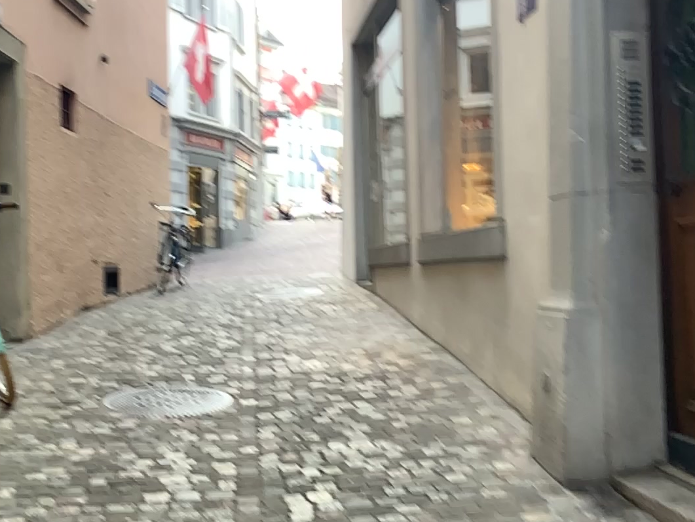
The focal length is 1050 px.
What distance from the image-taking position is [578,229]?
165 inches

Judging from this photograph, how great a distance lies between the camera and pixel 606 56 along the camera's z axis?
4137 mm

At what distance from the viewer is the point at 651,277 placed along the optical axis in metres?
4.15

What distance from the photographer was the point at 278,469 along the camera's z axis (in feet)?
14.6

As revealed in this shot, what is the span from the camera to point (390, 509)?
3903 millimetres

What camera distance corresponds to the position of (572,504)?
388 centimetres

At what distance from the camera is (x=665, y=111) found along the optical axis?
13.3ft

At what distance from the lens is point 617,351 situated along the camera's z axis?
408 cm
